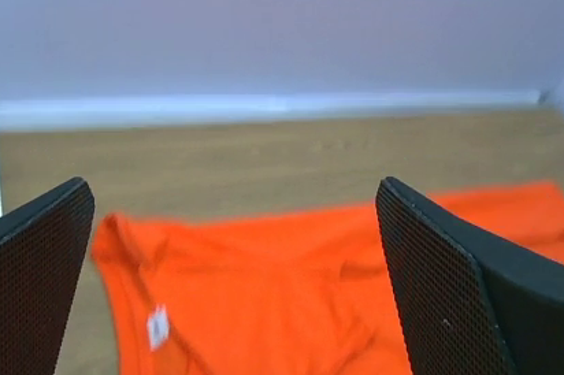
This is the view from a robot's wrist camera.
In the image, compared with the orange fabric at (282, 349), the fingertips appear higher.
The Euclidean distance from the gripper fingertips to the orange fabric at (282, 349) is 376 mm.
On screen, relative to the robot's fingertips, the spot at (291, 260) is lower.
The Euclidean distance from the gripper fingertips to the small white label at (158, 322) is 365 mm.
